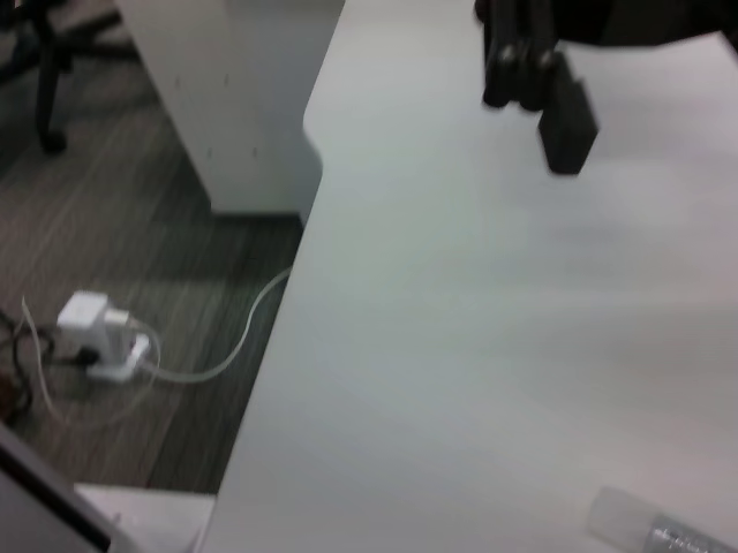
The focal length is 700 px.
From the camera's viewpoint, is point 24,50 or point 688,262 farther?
point 24,50

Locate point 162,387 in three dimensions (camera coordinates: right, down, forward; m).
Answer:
(-0.378, 0.193, 1.236)

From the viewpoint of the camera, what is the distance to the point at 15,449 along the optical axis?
511 mm

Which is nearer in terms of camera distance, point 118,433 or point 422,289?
point 422,289

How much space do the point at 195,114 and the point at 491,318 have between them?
3.697ft

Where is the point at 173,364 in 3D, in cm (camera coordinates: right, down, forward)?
(-36.8, 15.7, 127.0)

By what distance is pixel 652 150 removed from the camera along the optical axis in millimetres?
358

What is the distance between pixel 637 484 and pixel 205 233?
135.7 cm

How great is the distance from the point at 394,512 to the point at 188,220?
1.383m

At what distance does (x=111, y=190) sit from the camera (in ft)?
5.477

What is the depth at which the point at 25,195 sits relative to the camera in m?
1.711

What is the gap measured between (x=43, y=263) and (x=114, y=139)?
0.441 metres

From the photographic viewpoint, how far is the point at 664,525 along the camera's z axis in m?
0.221

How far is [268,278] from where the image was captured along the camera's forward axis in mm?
1382

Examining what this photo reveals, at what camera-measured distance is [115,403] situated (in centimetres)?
122.9

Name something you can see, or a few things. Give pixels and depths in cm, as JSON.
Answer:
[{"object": "power strip", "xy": [98, 347], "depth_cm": 119.5}]

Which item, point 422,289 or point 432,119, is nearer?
point 422,289

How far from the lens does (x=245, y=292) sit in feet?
4.481
